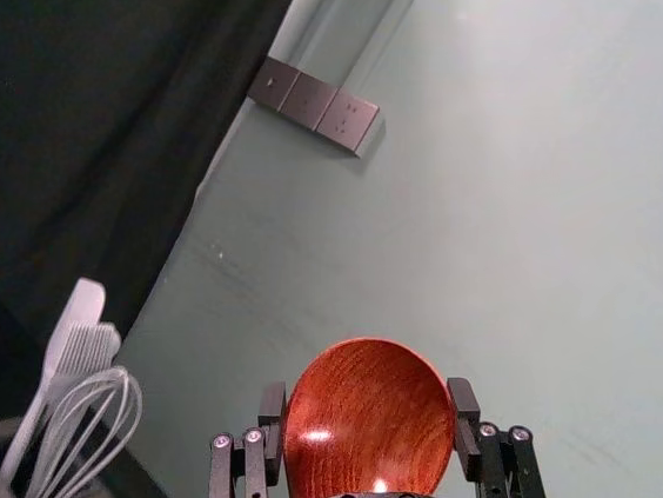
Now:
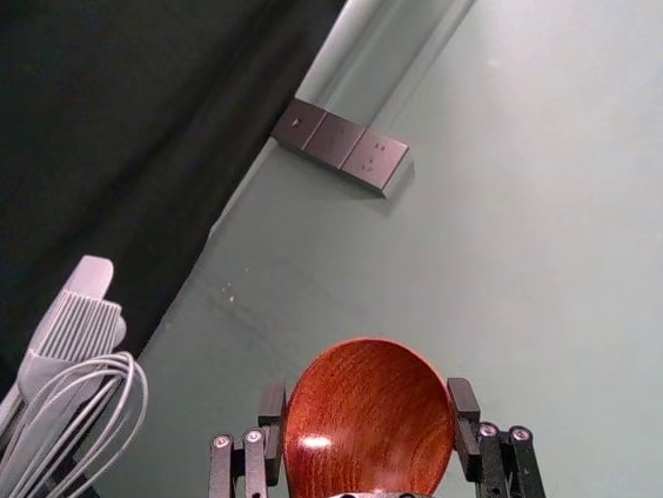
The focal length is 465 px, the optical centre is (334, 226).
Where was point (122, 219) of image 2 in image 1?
[111, 187]
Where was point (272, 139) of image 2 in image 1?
[249, 99]
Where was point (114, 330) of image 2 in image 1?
[111, 346]
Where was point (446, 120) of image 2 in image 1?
[415, 78]
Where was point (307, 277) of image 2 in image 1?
[289, 234]
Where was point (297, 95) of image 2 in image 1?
[270, 54]
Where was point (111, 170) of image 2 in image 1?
[94, 141]
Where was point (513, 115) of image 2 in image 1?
[479, 74]
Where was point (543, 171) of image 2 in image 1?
[506, 130]
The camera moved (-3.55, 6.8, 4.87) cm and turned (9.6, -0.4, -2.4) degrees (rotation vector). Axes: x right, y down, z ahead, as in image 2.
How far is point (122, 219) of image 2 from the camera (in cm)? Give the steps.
Match in image 1: (111, 187)
Lens distortion: small
With the camera's turn undone = (111, 187) rotated by (-9.6, 0.4, 2.4) degrees = (116, 256)
Parallax in y = 256 − 219 = 37 px
Pixels from centre = 256 − 226 = 30 px
Depth = (focal length × move down − pixels from centre × move ahead) / parallax = (465 × 6.8 − 30 × 4.87) / 37 = (3162 − 146.1) / 37 = 3015.9 / 37 = 81.5 cm
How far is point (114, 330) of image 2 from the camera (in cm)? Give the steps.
Match in image 1: (111, 346)
Lens distortion: small
With the camera's turn undone = (111, 346) rotated by (-9.6, 0.4, 2.4) degrees = (95, 423)
Parallax in y = 423 − 330 = 93 px
Pixels from centre = 423 − 226 = 197 px
Depth = (focal length × move down − pixels from centre × move ahead) / parallax = (465 × 6.8 − 197 × 4.87) / 93 = (3162 − 959.39) / 93 = 2202.61 / 93 = 23.7 cm
